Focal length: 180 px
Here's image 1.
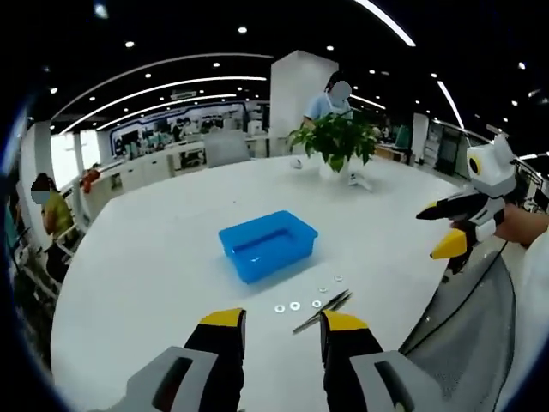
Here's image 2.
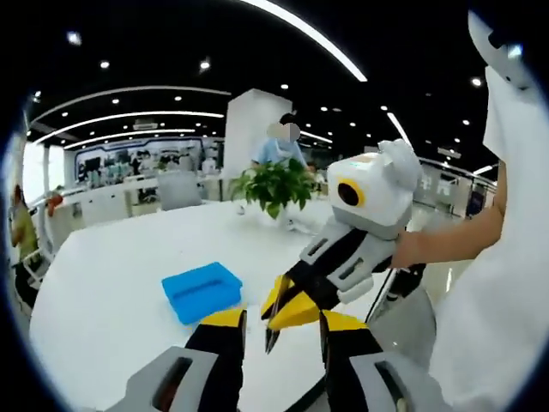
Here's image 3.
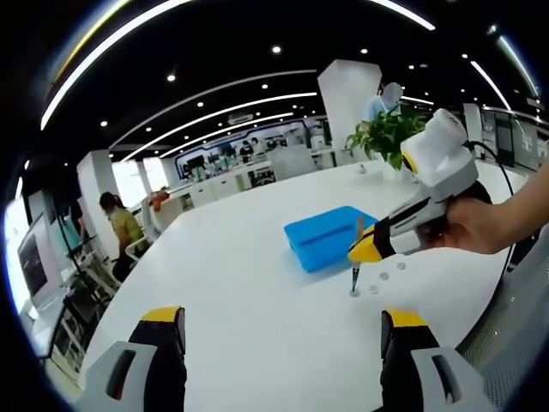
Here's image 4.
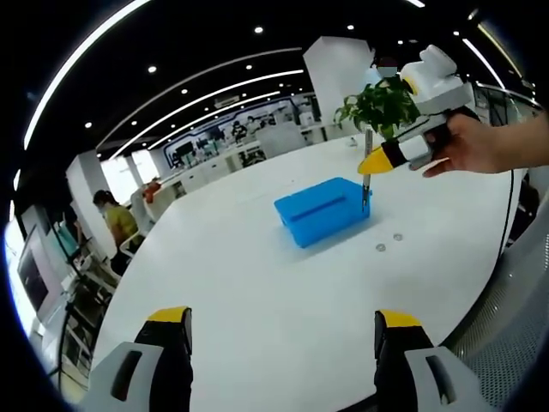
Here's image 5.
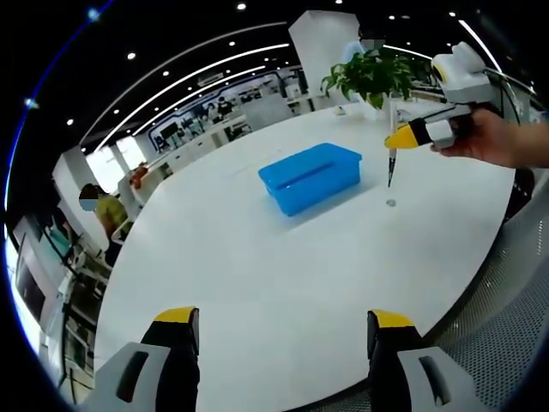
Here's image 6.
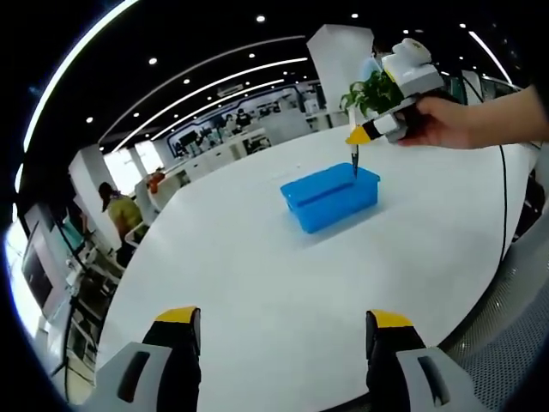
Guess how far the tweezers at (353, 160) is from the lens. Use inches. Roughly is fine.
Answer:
11 inches.
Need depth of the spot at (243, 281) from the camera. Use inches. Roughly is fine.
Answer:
11 inches.
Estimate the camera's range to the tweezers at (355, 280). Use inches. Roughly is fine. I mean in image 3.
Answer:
9 inches.
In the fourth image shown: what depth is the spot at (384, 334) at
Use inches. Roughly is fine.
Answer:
3 inches.
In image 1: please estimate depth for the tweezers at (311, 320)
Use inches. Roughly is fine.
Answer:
10 inches.
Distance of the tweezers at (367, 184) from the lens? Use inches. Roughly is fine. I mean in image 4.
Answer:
9 inches.
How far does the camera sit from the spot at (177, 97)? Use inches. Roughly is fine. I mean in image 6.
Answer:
127 inches.
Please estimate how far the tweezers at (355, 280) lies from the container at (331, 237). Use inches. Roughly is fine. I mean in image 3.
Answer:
7 inches.
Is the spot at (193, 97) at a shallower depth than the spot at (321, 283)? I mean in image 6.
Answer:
No.
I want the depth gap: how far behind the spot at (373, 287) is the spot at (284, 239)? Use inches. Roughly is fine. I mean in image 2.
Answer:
11 inches.
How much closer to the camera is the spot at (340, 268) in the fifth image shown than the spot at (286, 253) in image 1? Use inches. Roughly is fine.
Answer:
5 inches.
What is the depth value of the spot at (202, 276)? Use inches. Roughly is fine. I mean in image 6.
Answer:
12 inches.
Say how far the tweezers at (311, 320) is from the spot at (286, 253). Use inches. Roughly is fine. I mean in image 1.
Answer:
5 inches.
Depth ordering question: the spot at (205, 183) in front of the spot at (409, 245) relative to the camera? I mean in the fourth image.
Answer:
No.
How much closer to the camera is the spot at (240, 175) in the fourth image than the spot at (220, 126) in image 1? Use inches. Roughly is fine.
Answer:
133 inches.
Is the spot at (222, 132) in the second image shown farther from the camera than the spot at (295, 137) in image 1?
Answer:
Yes.
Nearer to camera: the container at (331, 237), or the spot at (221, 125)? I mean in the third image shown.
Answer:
The container at (331, 237).
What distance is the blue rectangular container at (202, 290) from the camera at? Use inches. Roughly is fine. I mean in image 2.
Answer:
16 inches.
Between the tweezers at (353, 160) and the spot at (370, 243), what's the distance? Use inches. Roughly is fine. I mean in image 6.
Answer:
5 inches.
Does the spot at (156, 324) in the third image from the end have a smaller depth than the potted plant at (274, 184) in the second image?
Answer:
Yes.
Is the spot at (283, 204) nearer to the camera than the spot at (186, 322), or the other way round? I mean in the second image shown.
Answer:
The spot at (186, 322).
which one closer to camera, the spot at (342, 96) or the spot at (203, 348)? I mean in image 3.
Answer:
The spot at (203, 348).
